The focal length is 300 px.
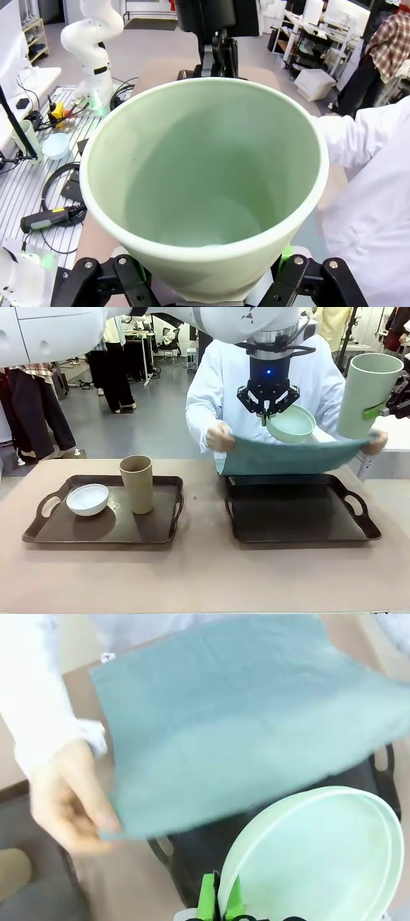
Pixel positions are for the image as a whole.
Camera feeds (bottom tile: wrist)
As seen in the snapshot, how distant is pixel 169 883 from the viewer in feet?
1.431

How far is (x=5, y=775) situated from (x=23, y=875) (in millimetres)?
161

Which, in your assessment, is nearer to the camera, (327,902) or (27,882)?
(327,902)

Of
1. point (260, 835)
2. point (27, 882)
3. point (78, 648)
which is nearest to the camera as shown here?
point (260, 835)

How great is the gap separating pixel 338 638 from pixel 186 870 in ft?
1.569

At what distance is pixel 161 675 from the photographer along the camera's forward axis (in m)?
0.414

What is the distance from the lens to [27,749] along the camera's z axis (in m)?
0.252

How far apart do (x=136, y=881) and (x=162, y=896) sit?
46mm

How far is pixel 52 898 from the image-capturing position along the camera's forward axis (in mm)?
402

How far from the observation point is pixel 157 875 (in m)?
0.435

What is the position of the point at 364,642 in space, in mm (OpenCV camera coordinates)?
(308, -247, 493)

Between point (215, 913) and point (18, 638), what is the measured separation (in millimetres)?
323

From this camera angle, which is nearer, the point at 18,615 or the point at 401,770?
the point at 18,615

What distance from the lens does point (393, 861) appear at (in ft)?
0.487

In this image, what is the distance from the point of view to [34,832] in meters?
0.409

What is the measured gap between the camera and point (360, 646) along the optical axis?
1.612ft

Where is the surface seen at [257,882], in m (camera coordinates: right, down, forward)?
(0.028, 0.061, 0.150)
